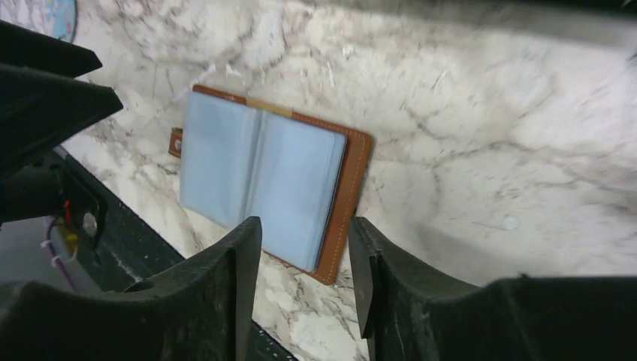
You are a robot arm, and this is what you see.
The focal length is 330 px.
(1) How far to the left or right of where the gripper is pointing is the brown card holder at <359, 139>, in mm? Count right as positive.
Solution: 30
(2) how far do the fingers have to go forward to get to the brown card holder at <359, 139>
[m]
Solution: 0.061
